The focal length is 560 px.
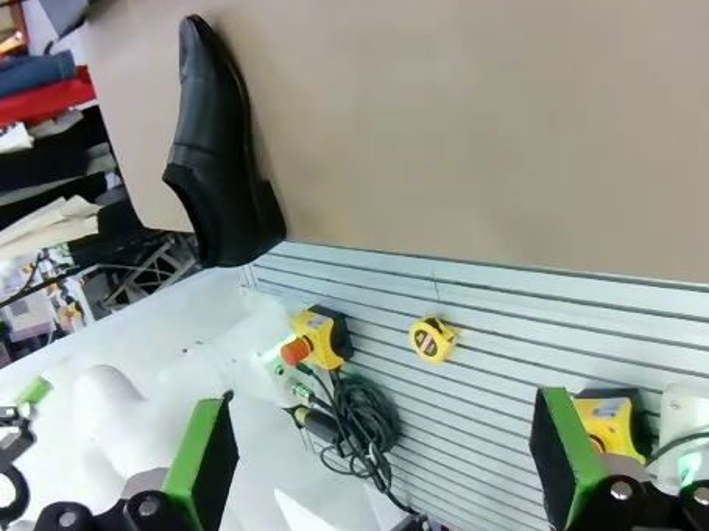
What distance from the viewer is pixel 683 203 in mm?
286

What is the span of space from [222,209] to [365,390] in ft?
1.511

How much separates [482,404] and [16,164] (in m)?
1.563

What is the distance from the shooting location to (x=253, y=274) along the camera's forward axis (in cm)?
107.1

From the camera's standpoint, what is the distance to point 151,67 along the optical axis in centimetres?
72.1

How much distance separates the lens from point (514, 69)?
1.096 ft

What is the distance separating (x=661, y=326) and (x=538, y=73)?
11.43 inches

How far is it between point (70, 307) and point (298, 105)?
3045 mm

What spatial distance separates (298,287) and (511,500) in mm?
489

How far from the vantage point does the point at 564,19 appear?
29.2cm

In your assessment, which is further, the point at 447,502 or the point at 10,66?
the point at 10,66

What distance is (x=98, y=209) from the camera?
1.792 meters

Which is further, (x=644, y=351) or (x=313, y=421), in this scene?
(x=313, y=421)

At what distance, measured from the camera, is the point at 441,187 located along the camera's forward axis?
42.6 centimetres

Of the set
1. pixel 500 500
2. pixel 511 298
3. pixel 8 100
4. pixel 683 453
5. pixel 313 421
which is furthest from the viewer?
pixel 8 100

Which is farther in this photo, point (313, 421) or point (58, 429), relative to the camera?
point (58, 429)

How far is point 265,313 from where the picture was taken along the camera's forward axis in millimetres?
992

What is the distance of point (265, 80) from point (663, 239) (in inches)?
15.57

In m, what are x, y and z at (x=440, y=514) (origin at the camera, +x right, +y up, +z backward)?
(0.151, -0.450, -0.944)

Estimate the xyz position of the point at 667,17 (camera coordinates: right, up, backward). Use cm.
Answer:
(16.6, 13.0, -24.7)

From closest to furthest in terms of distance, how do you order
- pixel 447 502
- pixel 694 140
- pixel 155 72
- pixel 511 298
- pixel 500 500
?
1. pixel 694 140
2. pixel 511 298
3. pixel 155 72
4. pixel 500 500
5. pixel 447 502

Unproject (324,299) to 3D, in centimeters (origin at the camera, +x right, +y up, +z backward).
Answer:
(-4.8, -5.5, -90.9)

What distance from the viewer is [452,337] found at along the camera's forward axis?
69.7 centimetres
